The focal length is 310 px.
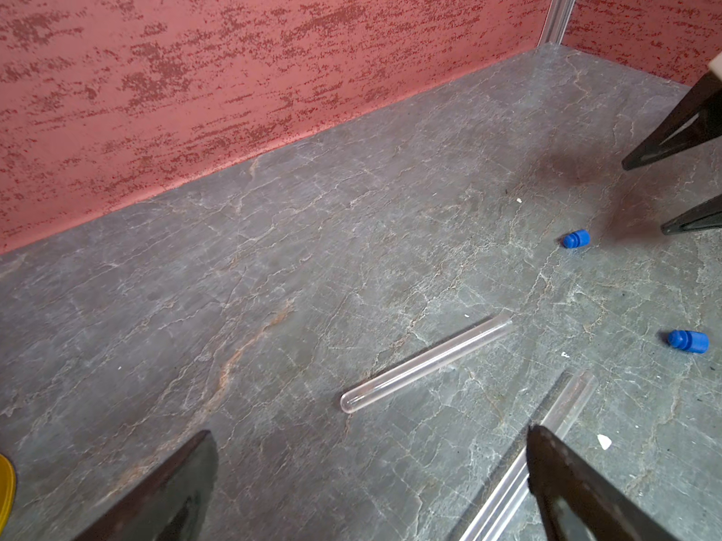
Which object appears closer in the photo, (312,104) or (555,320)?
(555,320)

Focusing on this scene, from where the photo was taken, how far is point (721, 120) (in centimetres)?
25.9

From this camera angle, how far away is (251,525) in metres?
0.198

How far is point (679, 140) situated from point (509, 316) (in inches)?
8.89

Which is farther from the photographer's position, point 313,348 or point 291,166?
point 291,166

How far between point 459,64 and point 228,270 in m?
0.565

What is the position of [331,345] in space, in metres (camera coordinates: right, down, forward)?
(-0.025, 0.060, 0.268)

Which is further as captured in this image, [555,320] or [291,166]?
[291,166]

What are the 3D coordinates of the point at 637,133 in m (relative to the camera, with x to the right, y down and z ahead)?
(0.402, -0.186, 0.435)

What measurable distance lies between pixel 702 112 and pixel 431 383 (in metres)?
0.316

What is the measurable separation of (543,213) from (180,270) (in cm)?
40.3

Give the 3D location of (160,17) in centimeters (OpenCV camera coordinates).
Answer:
(-20.9, -24.8, 33.1)

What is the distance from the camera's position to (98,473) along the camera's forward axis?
222 mm

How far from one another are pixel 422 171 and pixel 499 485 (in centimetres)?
33.0

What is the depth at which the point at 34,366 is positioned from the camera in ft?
0.902

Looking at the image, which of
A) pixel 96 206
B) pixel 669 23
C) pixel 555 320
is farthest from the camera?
pixel 669 23

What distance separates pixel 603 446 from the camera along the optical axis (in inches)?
8.21

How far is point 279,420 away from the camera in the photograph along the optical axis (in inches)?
9.22

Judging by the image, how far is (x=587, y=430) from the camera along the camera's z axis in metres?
0.215

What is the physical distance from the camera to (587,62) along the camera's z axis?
1.941ft

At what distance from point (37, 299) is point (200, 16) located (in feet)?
1.057

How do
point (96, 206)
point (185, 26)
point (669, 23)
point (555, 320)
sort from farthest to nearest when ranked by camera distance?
point (669, 23) → point (96, 206) → point (185, 26) → point (555, 320)

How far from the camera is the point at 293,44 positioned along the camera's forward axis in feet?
1.360
